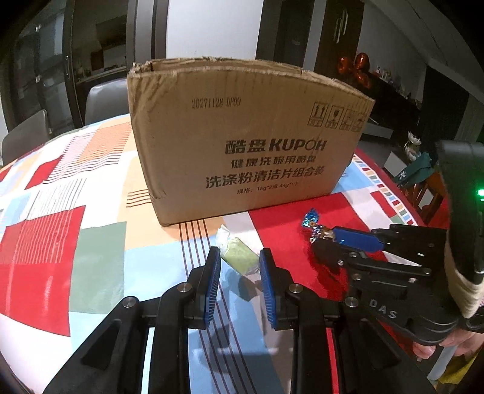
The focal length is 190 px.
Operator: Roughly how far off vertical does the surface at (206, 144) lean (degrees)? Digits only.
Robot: 2
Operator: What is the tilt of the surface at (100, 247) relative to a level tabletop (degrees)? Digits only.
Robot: 0
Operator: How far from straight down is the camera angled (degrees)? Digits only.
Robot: 45
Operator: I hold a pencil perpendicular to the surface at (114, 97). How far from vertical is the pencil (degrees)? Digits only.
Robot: 60
